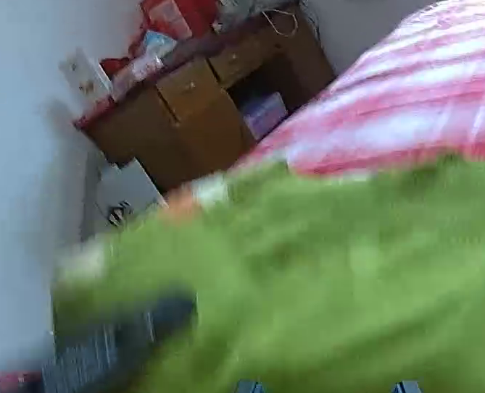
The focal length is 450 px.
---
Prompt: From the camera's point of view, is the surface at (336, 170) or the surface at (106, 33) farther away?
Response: the surface at (106, 33)

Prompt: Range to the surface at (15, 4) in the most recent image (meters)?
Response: 1.78 m

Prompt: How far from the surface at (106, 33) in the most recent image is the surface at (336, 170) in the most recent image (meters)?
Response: 2.03 m

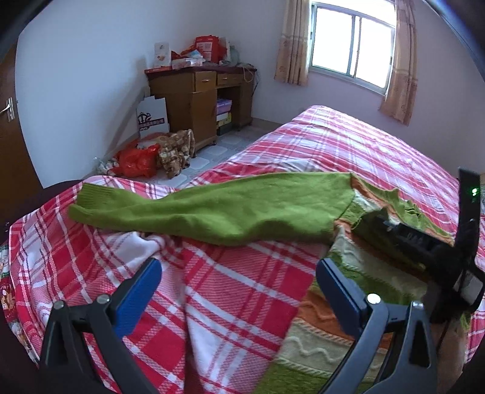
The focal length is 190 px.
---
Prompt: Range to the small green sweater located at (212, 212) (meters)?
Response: 0.23 m

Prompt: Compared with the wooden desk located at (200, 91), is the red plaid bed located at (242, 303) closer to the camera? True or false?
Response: true

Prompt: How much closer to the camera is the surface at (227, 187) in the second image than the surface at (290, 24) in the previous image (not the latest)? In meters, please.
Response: 1.87 m

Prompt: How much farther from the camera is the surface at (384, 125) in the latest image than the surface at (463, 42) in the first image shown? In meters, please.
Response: 0.81 m

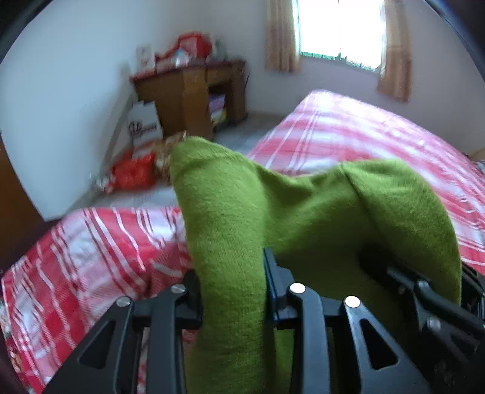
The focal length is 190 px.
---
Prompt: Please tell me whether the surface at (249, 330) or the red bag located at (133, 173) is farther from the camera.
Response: the red bag located at (133, 173)

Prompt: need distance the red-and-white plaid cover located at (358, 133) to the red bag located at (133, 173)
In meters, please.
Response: 1.35 m

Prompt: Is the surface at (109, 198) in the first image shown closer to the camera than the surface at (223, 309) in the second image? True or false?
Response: false

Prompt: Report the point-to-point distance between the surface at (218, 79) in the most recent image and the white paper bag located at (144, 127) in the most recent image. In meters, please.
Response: 0.80 m

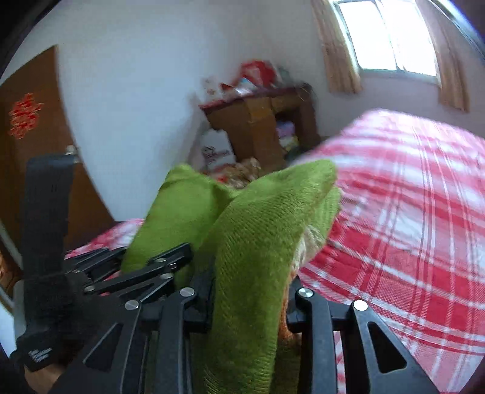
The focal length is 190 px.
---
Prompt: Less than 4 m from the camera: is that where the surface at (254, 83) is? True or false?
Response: true

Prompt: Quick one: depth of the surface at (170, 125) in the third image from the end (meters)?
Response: 1.48 m

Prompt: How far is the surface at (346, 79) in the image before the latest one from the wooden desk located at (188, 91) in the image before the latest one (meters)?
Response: 1.62 m

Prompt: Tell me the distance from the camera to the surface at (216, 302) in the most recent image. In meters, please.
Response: 0.08 m

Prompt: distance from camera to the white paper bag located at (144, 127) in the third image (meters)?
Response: 1.34 m

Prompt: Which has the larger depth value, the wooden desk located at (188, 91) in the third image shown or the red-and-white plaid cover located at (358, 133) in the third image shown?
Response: the wooden desk

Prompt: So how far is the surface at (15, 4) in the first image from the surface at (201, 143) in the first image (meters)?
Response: 1.19 m

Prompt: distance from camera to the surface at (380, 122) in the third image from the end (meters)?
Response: 1.46 m

